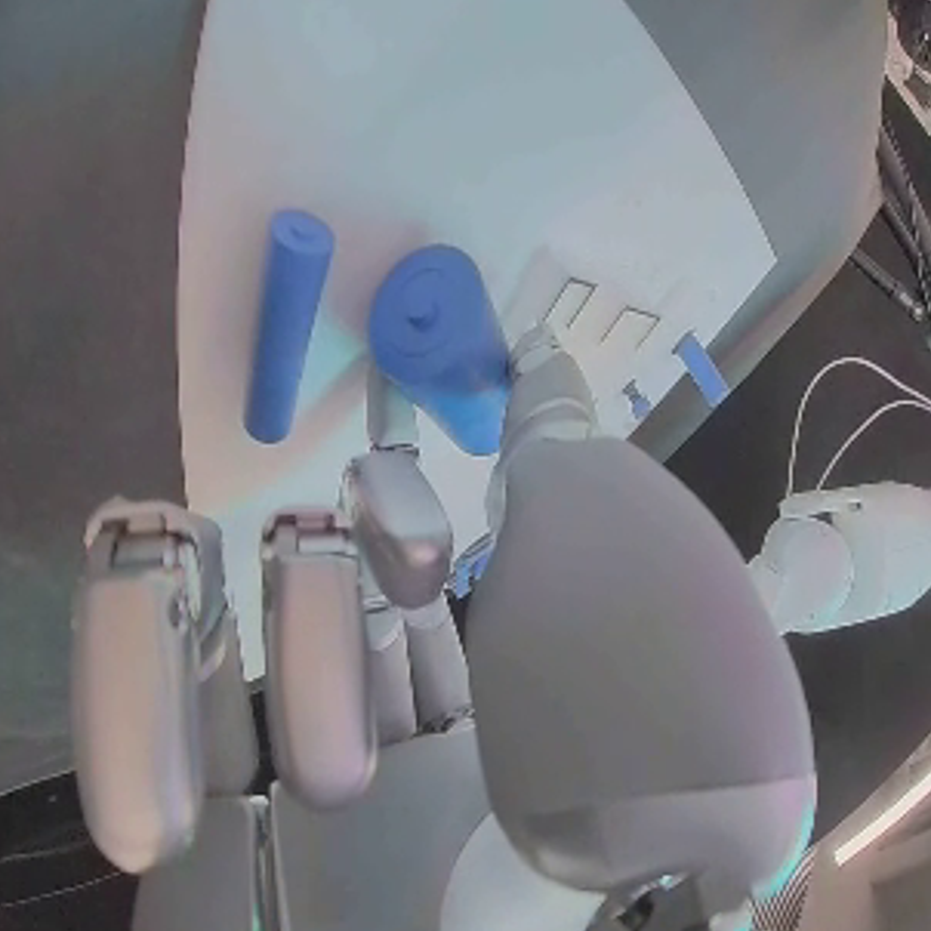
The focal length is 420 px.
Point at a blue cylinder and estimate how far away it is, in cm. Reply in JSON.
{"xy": [300, 251], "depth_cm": 7.2}
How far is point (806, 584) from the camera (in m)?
0.310
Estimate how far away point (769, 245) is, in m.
0.240
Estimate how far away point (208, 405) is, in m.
0.101
